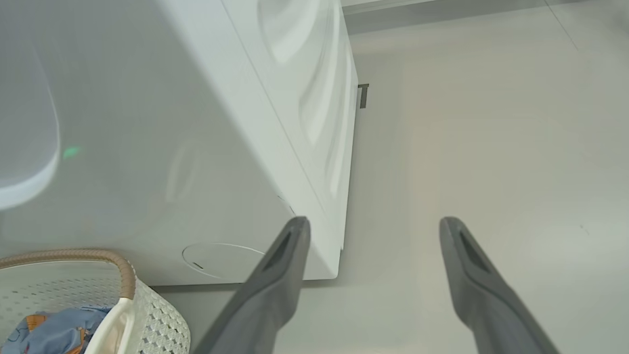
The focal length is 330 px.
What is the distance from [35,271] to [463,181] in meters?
0.554

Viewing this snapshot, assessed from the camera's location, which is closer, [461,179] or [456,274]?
[456,274]

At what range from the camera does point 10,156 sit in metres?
0.302

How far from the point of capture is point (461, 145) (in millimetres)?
509

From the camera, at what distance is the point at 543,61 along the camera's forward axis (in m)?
0.584

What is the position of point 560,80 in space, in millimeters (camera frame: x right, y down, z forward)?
(432, -173, 541)

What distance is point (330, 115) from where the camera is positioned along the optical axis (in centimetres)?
42.5

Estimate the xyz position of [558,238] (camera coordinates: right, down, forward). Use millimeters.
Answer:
(297, 75, 367)

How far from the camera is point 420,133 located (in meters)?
0.552

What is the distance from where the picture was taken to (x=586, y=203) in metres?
0.384

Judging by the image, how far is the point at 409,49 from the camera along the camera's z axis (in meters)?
0.726

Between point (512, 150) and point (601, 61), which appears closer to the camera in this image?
point (512, 150)

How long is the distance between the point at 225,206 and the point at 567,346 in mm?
360

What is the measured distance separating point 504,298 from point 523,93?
0.596 m

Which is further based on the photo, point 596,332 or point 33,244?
point 33,244

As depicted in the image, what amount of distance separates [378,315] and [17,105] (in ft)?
1.215

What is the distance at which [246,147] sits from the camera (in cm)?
23.3

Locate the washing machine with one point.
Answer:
[198, 88]
